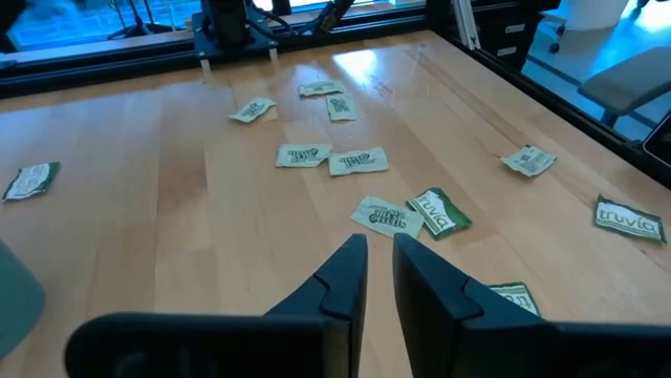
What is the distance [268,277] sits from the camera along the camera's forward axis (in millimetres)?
266

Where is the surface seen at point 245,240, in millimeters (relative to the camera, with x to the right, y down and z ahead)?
(-80, 42, 292)

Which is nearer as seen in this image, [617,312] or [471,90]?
[617,312]

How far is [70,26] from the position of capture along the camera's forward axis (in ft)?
8.04

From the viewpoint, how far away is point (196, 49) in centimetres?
52.3

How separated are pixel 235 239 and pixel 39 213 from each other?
7.73 inches

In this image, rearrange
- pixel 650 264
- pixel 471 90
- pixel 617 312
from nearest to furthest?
pixel 617 312
pixel 650 264
pixel 471 90

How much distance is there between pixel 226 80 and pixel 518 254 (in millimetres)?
443

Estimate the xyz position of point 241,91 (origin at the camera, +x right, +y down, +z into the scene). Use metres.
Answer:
(-0.136, -0.141, 0.476)

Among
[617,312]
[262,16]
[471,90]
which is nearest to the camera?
[617,312]

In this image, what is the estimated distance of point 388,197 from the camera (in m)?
0.33

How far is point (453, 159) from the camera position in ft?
1.20

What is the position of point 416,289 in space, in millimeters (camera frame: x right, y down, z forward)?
(18, 22, 78)

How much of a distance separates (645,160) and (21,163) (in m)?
0.67

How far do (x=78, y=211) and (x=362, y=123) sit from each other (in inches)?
12.20

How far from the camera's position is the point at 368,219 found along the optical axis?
0.31 m

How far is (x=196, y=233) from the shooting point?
11.73 inches

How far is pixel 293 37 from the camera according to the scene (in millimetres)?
559

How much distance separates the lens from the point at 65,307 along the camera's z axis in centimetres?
24.9

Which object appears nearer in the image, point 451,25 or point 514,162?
point 514,162

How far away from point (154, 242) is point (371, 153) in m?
0.23

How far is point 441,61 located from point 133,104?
1.500 feet

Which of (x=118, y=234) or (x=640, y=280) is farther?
(x=118, y=234)
